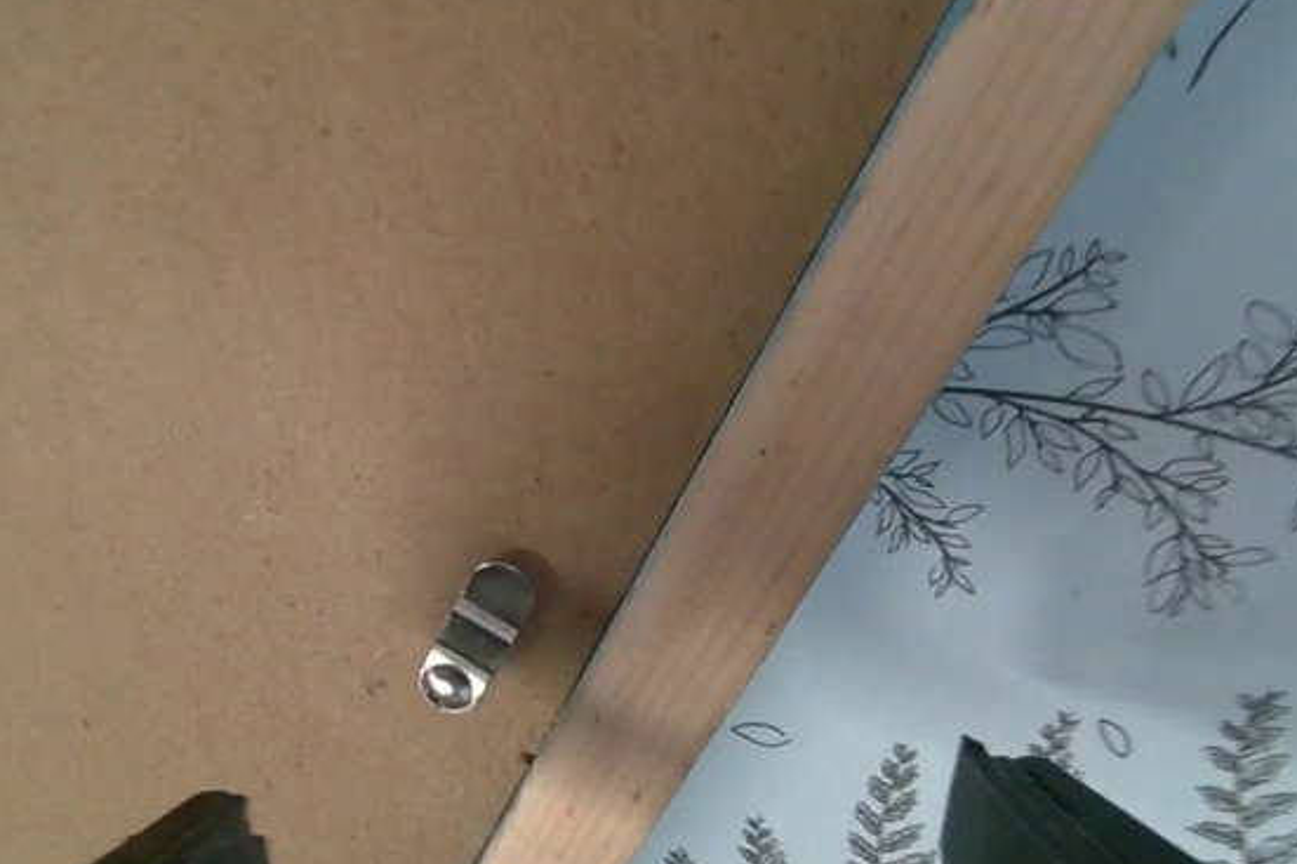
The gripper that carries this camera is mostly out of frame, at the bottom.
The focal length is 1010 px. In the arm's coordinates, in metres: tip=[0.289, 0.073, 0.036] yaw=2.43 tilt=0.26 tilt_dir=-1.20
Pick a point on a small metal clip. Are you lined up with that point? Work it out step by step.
Small metal clip: at (497, 601)
Spot straight below the gripper: (628, 775)
Gap right in the image ≈ -0.017 m
Gap up in the image ≈ 0.015 m
Image right, in the arm's axes = (cos(yaw), sin(yaw)) = (cos(2.43), sin(2.43)) = (-0.757, 0.653)
Image up, in the arm's axes = (-sin(yaw), cos(yaw)) = (-0.653, -0.757)
Move = gap right × image right + gap up × image up = -0.017 × (-0.757, 0.653) + 0.015 × (-0.653, -0.757) = (0.003, -0.022) m
New position = tip + move = (0.289, 0.073) + (0.003, -0.022) = (0.292, 0.051) m
Length of the move = √(0.003² + (-0.022)²) = 0.022 m
Lined up (within 0.02 m)? 0.022 ≥ 0.02, so no
